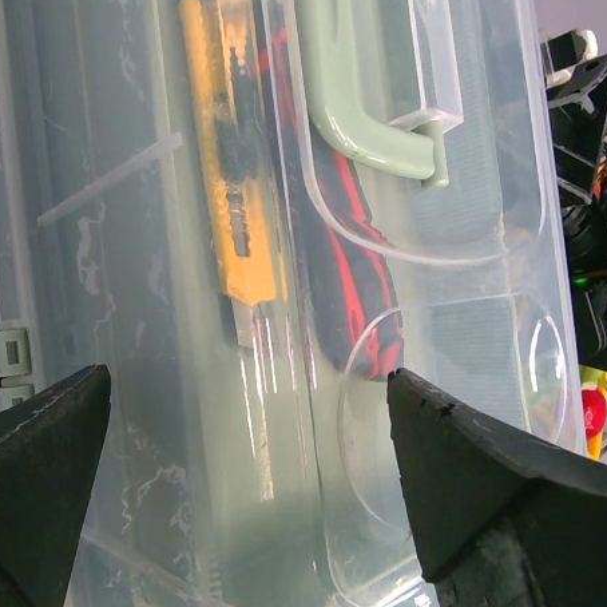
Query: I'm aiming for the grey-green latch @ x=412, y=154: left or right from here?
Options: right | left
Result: right
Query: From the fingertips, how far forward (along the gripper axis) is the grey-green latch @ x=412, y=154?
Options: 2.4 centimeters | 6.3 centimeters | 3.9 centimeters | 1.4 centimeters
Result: 6.3 centimeters
